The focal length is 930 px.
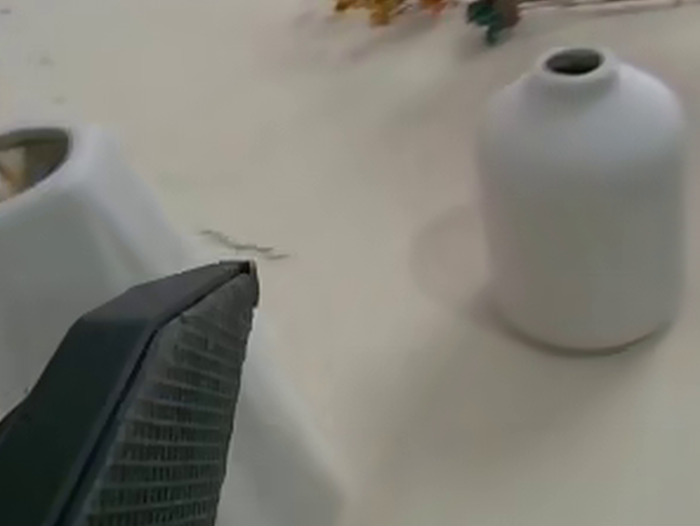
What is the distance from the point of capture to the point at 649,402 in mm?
285

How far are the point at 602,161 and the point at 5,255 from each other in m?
0.162

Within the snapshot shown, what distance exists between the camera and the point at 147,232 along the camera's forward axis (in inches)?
8.35

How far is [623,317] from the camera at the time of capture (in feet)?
0.955

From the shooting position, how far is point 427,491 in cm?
27.6

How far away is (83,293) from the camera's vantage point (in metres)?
0.204

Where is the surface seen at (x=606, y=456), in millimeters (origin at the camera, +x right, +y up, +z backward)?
(76, -57, -273)

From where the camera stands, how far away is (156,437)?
76 millimetres

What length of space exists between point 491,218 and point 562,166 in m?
0.035

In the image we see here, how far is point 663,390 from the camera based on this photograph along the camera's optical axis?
0.946 feet

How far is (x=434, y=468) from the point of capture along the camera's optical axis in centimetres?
28.2

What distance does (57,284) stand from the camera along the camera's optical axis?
20.1 cm

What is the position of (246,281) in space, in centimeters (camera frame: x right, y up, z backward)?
(-1.1, -0.2, -10.5)

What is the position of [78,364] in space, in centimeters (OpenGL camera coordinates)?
(-2.1, -0.8, -7.6)

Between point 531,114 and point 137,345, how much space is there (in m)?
0.216

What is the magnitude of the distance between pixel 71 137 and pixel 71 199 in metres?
0.016
